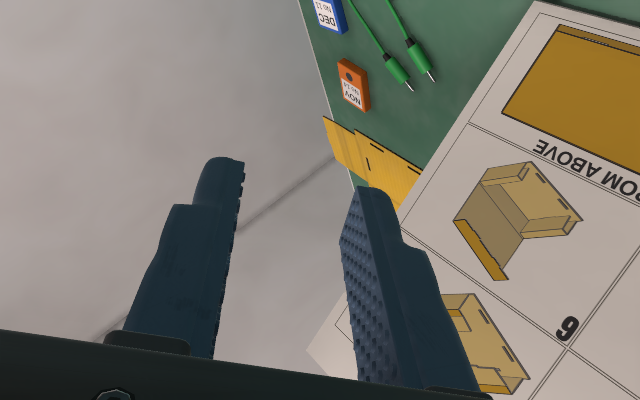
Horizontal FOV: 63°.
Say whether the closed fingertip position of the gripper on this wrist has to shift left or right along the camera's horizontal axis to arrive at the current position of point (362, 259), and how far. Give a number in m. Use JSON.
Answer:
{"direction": "right", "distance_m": 0.018}

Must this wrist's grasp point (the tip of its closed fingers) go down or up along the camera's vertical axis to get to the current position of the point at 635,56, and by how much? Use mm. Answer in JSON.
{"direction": "up", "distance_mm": 86}

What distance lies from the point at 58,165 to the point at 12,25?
1.573 ft

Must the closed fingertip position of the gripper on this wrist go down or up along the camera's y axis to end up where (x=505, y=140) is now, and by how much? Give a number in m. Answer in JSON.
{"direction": "up", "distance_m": 0.040}

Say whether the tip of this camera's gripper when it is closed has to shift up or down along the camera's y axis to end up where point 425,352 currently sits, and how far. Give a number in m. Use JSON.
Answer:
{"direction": "down", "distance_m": 0.026}

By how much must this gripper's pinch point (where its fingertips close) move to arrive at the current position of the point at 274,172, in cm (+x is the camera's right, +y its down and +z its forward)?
(-20.5, -12.9, 230.2)

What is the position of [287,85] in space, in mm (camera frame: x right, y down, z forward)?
(-139, -491, 2249)

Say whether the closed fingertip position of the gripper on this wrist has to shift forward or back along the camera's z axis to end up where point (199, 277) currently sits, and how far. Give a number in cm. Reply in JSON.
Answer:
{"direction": "back", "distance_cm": 5.7}

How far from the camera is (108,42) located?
1703 millimetres

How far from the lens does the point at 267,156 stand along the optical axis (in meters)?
2.378

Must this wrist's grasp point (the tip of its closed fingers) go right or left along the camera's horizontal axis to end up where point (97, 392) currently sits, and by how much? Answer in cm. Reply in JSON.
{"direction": "left", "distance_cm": 1.6}

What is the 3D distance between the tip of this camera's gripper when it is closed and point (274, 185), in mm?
2354

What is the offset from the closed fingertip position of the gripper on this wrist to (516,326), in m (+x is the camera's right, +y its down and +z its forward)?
(0.125, 0.075, 0.160)

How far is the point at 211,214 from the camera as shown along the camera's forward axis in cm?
11.5

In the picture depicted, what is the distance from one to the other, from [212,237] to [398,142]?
0.569 metres

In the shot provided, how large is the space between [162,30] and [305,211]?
1.035 metres

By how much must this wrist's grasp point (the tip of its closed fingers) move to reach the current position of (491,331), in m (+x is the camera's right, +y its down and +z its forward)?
(0.112, 0.080, 0.168)

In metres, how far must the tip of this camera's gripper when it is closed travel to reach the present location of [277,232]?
2.281

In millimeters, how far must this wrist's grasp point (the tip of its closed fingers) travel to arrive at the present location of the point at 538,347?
218

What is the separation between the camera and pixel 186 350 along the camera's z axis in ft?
0.253
